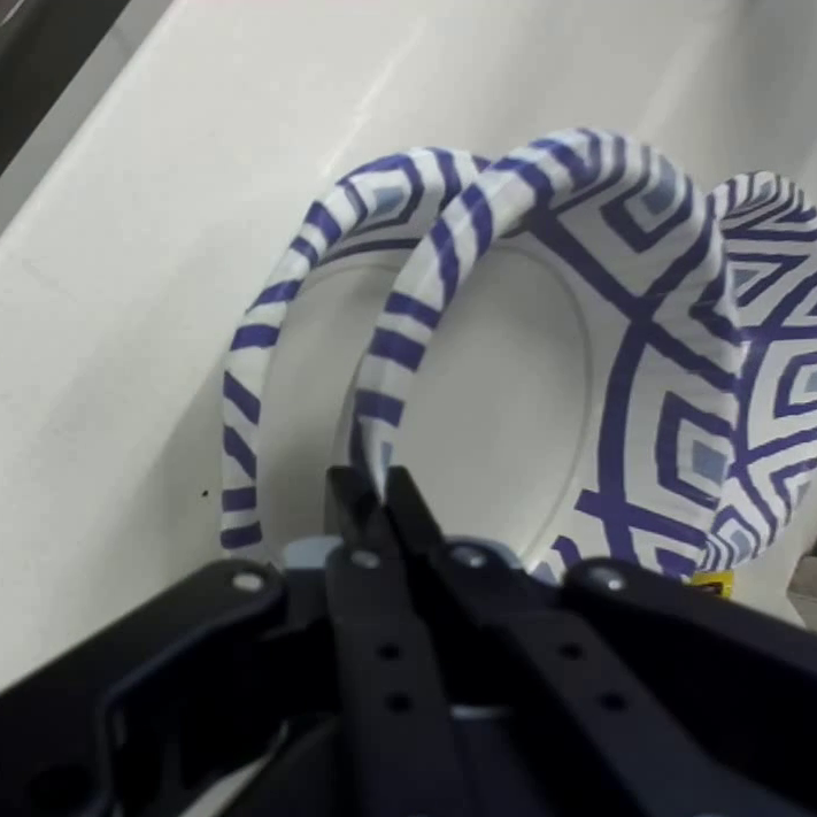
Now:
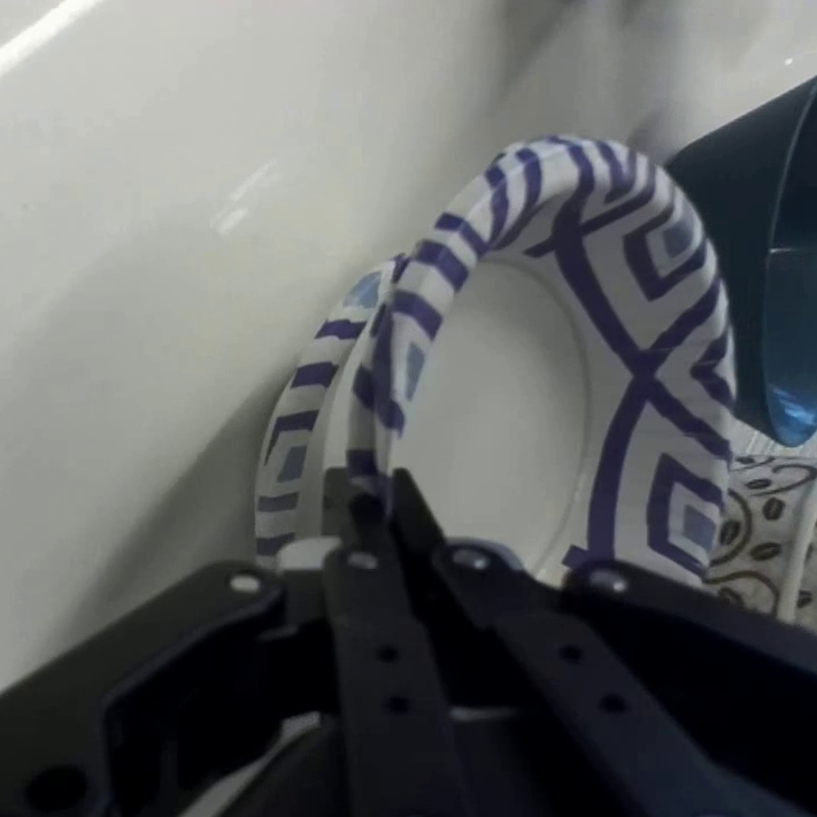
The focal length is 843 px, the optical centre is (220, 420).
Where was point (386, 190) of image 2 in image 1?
[671, 128]
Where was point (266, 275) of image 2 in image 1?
hidden
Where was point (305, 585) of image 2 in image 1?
on the gripper
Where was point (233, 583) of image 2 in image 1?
on the gripper
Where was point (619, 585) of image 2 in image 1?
on the gripper
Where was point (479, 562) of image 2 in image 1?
on the gripper
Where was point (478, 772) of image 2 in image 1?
on the gripper
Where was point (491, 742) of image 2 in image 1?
on the gripper
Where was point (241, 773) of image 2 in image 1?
on the gripper
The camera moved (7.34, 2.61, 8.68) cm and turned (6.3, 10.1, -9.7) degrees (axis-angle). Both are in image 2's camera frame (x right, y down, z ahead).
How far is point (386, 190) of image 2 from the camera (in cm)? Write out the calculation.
Match in image 1: (671, 128)
Lens distortion: small
Without the rotation = (671, 128) rotated by (-6.3, -10.1, 9.7) degrees = (517, 305)
Shift in x = 517 - 386 = 131 px
Pixels from centre = 517 - 220 = 297 px
Depth = (focal length * move right - pixels from centre * move ahead) / shift = (843 * 7.34 - 297 * 8.68) / 131 = (6187.62 - 2577.96) / 131 = 3609.66 / 131 = 27.6 cm
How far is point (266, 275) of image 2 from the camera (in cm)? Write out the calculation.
Match in image 1: hidden, so can't triangulate
Depth by eye ≈ 24.6 cm
